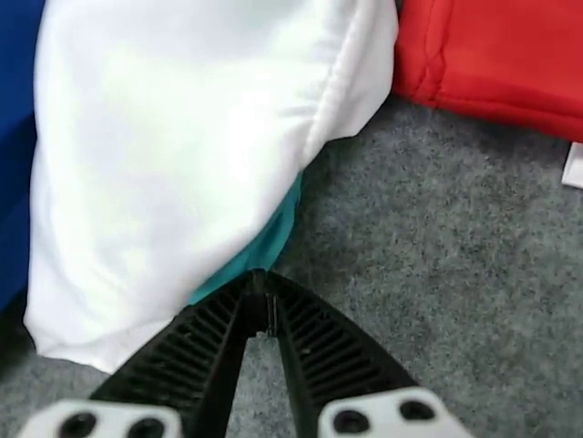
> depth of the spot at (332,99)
Roughly 10.4 cm.
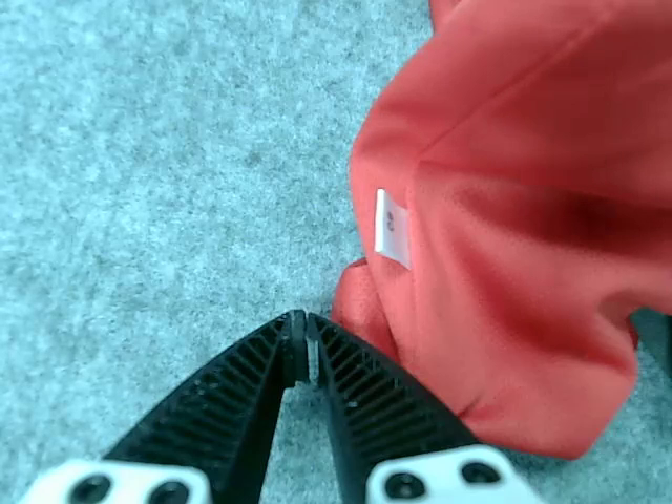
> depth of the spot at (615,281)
Roughly 12.1 cm.
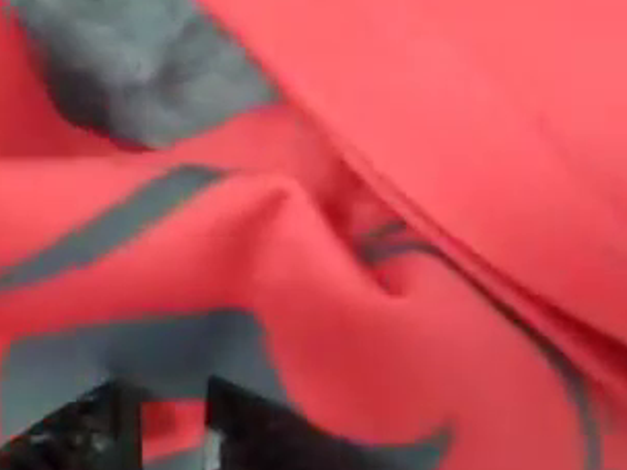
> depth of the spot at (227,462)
Roughly 11.4 cm.
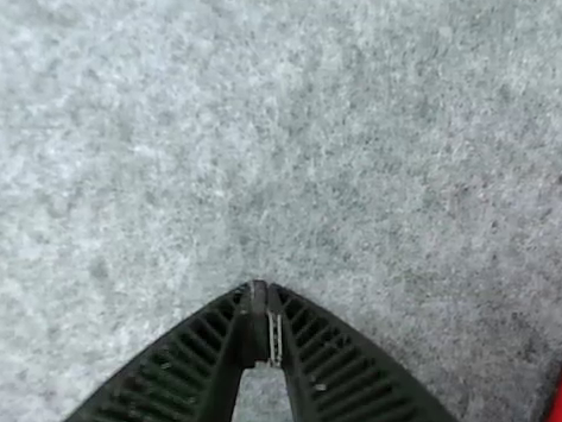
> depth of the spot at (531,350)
Roughly 13.6 cm.
